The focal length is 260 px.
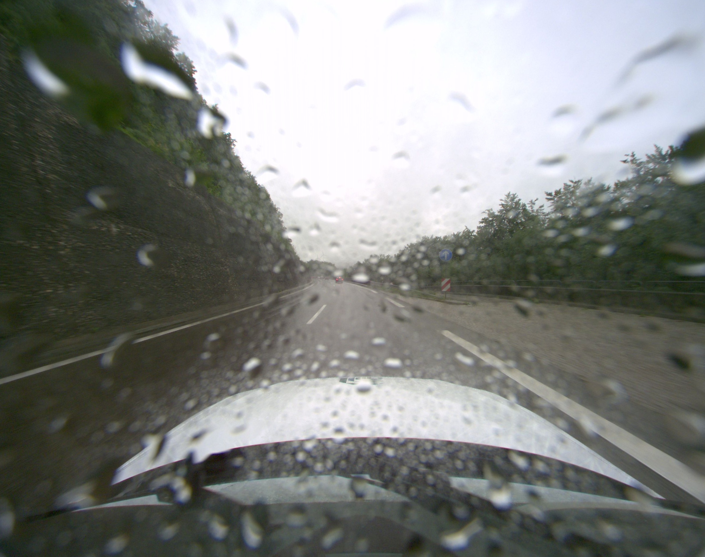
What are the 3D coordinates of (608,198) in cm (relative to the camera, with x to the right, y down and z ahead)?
(2220, -681, 2337)

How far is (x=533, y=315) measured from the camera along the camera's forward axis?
32.2 feet

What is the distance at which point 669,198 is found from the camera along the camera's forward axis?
13286mm

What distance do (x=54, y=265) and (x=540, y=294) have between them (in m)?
21.0

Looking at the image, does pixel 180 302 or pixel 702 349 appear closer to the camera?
pixel 702 349

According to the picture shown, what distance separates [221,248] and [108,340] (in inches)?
404

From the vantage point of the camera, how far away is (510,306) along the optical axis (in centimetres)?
1318

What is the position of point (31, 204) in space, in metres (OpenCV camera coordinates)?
(-8.07, -1.78, 6.54)

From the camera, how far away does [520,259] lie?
2433 centimetres

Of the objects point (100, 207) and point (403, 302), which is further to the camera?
point (403, 302)

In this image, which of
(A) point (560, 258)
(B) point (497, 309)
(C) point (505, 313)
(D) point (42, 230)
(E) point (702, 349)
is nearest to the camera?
(E) point (702, 349)

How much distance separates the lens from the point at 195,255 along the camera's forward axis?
12.9 metres

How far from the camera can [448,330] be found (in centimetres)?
720

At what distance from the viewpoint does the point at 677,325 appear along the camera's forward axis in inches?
301

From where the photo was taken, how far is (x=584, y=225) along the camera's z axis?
24868 millimetres

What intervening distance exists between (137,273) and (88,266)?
66.1 inches

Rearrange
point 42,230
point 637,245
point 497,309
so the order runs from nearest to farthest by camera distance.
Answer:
point 42,230
point 497,309
point 637,245

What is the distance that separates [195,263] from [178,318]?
159 inches

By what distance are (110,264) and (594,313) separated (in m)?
17.3

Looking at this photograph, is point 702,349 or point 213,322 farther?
point 213,322

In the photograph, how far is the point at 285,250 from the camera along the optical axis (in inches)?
1456

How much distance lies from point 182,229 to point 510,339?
14.0 meters

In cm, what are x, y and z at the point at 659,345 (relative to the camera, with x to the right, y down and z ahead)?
(637, 143, 556)
